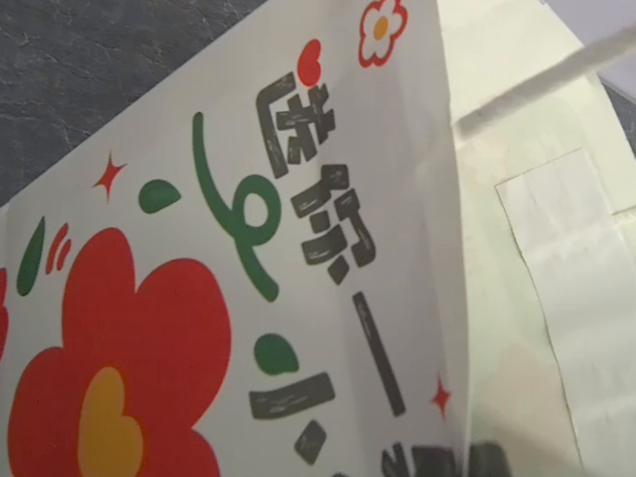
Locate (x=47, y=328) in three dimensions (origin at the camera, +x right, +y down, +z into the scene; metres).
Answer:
(-0.087, 0.026, 0.229)

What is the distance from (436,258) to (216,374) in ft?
0.226

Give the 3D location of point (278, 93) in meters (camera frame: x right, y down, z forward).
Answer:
(-0.009, -0.035, 0.150)

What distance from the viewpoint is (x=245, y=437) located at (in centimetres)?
14.5

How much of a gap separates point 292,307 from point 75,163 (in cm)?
12.5

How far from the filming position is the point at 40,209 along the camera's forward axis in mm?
247

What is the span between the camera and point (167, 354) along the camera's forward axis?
17.1 cm

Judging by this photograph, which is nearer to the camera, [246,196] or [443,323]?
[443,323]

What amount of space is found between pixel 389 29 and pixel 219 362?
85 millimetres

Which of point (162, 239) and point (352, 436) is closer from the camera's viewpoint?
point (352, 436)

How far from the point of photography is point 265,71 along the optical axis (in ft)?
0.507

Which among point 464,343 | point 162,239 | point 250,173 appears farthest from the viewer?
point 162,239

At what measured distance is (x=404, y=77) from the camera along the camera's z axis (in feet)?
0.400

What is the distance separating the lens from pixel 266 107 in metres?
0.153

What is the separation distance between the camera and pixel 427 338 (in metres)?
0.109

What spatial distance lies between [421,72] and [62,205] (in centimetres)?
15.7

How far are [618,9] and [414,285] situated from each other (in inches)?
29.64

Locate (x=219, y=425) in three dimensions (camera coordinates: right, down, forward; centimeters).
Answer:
(-2.1, 3.9, 15.2)

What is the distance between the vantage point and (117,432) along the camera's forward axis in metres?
0.185

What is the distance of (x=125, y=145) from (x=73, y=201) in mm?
36

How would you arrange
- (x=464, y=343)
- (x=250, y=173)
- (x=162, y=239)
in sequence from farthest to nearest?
(x=162, y=239)
(x=250, y=173)
(x=464, y=343)

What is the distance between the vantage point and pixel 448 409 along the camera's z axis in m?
0.103
